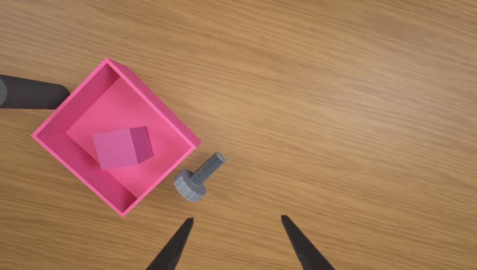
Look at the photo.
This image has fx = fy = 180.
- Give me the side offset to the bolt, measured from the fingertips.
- left 1.8 in
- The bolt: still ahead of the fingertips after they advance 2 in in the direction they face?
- yes
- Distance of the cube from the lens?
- about 7.1 in
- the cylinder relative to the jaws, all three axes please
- left 7.5 in / up 3.8 in / forward 1.8 in
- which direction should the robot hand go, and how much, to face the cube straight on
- left 4.4 in / up 1.8 in
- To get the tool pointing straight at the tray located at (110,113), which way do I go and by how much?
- left 5.8 in / up 3.2 in
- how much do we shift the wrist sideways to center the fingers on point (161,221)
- left 3.7 in
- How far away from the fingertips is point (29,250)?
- about 11.5 in
